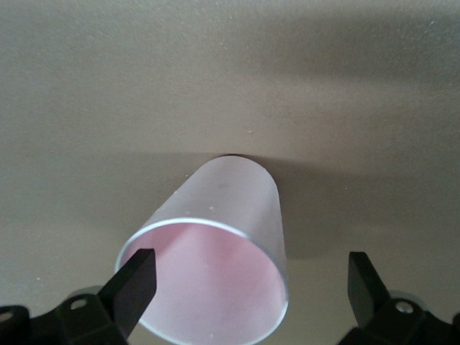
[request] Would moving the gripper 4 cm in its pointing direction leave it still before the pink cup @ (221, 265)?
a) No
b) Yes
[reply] a) No
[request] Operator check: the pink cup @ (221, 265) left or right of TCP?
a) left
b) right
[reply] a) left
